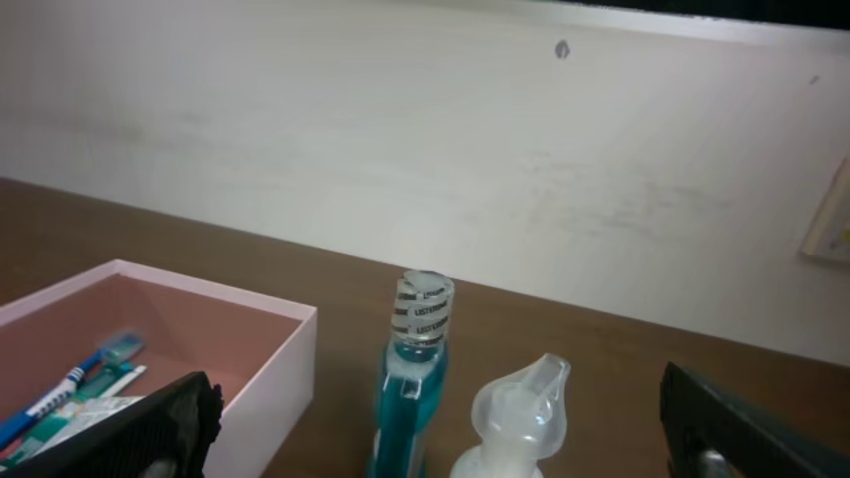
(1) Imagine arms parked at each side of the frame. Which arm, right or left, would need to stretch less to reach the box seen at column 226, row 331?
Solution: Left
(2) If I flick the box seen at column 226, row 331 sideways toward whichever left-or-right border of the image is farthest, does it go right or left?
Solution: Right
